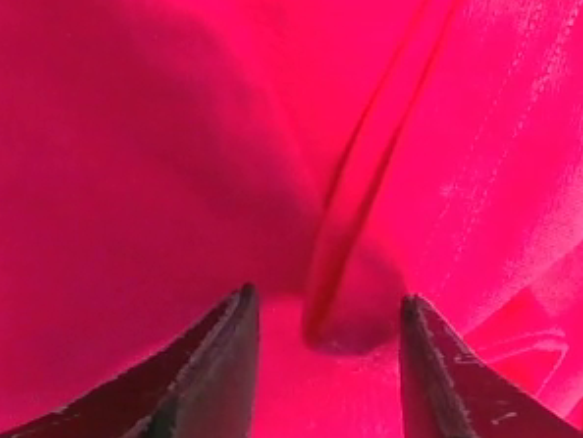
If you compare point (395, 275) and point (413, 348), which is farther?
point (395, 275)

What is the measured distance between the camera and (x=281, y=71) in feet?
0.459

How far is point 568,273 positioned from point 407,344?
9.6 centimetres

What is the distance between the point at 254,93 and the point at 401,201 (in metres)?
0.040

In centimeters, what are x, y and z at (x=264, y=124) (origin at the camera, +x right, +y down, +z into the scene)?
(-0.5, -1.7, 13.8)

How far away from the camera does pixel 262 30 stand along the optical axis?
0.135 meters

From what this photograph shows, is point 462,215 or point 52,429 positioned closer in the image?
point 52,429

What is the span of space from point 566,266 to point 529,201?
1.96 inches

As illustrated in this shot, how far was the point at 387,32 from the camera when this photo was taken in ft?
0.488

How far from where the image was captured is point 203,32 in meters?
0.125

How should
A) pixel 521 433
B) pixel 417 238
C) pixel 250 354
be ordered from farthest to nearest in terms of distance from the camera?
pixel 417 238 > pixel 250 354 > pixel 521 433

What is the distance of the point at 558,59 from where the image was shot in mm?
159

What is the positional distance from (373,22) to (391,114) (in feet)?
0.061

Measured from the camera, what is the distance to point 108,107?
124 mm

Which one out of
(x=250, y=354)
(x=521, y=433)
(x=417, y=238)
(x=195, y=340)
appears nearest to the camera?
(x=521, y=433)

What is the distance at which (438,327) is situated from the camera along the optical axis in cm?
12.3

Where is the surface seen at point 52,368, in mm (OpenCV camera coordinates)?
(-41, 26, 136)

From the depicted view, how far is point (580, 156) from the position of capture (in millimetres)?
166

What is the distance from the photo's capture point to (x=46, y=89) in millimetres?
118

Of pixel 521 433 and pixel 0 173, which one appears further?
pixel 0 173

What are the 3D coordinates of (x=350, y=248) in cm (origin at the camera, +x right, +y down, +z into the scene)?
(1.2, 0.6, 15.5)

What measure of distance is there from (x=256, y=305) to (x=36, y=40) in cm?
6.1

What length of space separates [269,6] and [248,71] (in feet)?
0.040
